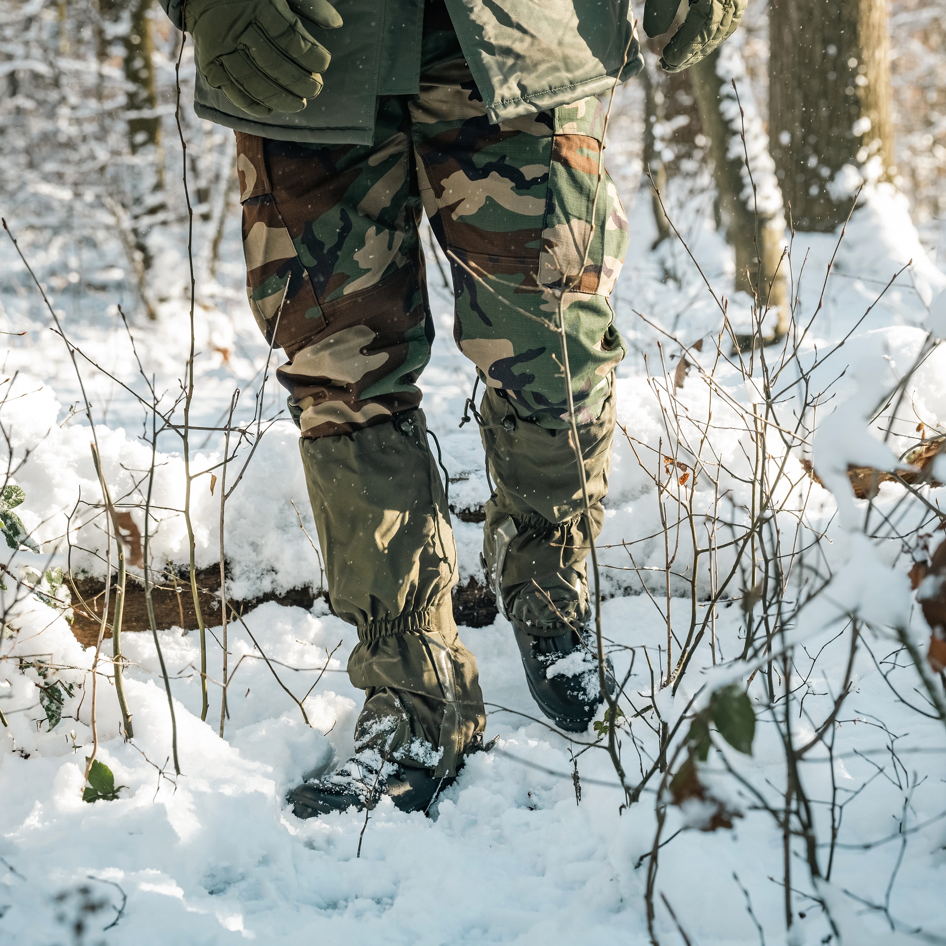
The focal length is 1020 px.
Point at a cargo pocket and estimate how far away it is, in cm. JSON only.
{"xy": [273, 256], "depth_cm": 130.1}
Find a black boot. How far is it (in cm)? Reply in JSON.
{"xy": [366, 787], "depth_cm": 123.1}
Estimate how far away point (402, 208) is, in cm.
133.8
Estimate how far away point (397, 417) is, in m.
1.343
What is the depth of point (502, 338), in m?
1.310
